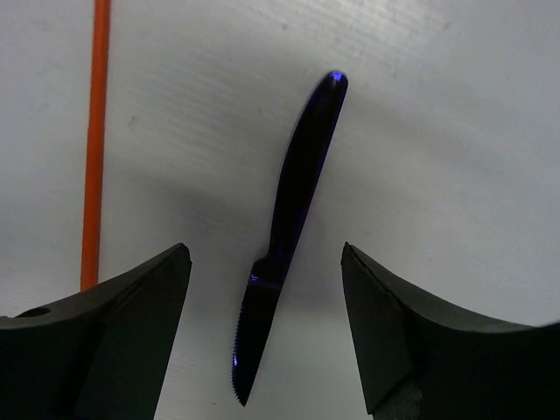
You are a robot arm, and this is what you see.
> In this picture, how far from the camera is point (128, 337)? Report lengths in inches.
3.5 in.
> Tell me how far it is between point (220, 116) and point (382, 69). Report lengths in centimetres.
7.3 cm.
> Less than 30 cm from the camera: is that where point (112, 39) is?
Yes.
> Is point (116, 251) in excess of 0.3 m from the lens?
No.
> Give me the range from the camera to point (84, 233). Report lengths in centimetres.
18.0 cm.
